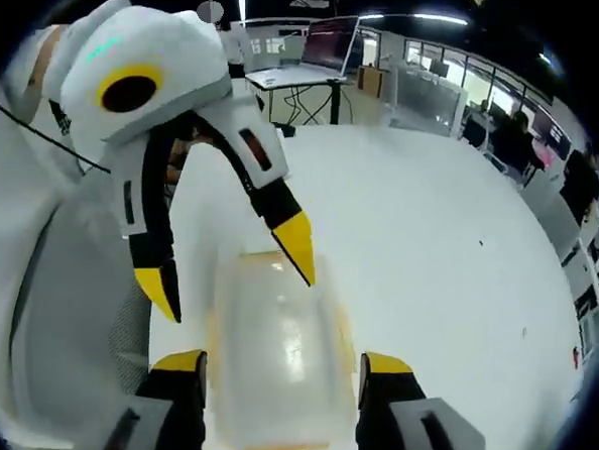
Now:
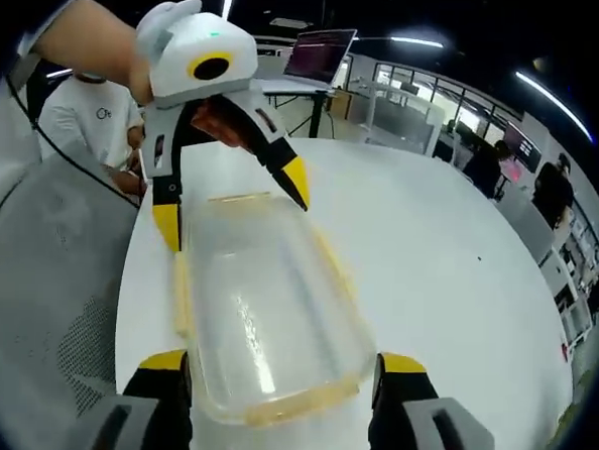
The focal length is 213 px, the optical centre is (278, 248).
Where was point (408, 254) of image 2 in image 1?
[397, 233]
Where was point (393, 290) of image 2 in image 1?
[373, 263]
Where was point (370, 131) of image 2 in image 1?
[394, 111]
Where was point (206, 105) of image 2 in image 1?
moved
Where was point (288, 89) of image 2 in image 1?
[300, 80]
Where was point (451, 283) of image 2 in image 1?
[439, 262]
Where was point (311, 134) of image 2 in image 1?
[332, 119]
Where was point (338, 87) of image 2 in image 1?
[369, 64]
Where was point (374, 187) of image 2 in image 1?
[378, 170]
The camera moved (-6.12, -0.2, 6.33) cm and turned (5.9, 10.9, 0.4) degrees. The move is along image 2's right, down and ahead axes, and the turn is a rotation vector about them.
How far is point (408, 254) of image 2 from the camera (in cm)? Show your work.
Same point in image 1: (397, 233)
Lens distortion: too large to triangulate
Estimated depth ~ 27.1 cm
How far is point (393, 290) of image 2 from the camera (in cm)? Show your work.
Same point in image 1: (373, 263)
Lens distortion: too large to triangulate
Estimated depth ~ 22.8 cm
